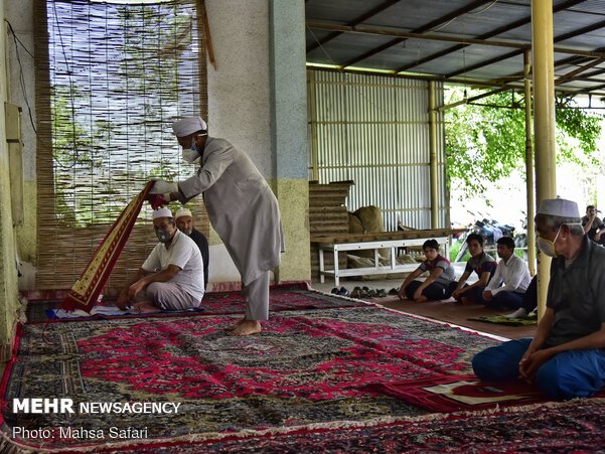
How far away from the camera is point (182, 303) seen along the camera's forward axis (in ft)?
21.7

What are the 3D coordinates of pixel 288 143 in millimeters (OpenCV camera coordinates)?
(-166, -987, 8813)

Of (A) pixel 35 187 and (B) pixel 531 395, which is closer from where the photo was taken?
(B) pixel 531 395

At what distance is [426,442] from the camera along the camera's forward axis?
2694 mm

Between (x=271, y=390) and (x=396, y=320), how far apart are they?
2543 mm

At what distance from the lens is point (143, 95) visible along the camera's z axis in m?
8.39

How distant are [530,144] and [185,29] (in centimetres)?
638

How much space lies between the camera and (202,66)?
28.3 feet

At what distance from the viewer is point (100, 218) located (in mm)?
8255

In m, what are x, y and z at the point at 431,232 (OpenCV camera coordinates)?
(1.99, 0.08, 11.52)

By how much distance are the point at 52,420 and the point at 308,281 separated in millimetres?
6030

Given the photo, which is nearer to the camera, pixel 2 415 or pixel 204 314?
pixel 2 415

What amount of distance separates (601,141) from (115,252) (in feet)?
68.0

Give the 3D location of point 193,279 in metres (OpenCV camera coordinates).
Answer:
(-0.96, 0.46, 6.58)

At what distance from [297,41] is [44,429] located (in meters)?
6.76

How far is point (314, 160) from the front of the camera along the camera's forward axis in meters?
14.9

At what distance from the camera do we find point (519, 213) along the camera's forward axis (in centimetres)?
2135

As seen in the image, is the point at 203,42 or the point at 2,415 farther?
the point at 203,42

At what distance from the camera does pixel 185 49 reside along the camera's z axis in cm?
853

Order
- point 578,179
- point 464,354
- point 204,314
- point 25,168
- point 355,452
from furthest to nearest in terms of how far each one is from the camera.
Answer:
point 578,179 > point 25,168 > point 204,314 > point 464,354 > point 355,452

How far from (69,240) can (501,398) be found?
5986mm

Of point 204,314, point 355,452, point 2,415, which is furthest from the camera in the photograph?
point 204,314

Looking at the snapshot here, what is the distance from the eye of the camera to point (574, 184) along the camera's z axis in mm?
22343
